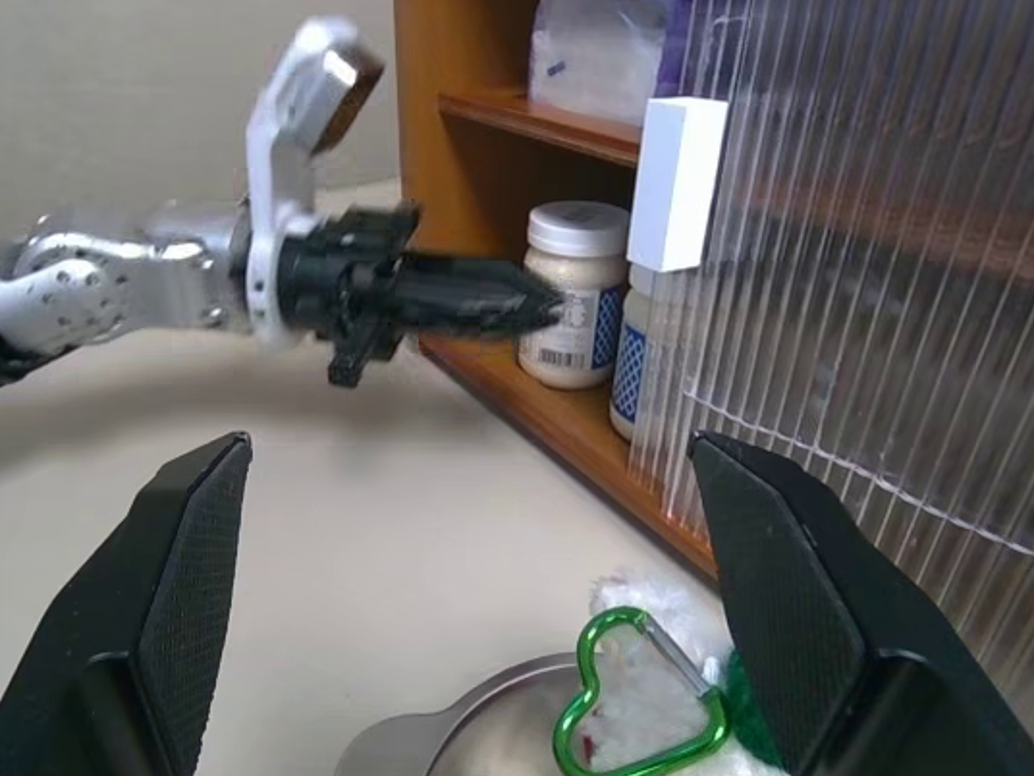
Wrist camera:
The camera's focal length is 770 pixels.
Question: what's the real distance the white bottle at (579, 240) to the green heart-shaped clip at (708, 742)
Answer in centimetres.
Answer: Roughly 23.8cm

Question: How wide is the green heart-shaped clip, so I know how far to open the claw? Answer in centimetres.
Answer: Roughly 4.1cm

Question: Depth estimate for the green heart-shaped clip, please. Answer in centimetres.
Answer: Roughly 17.4cm

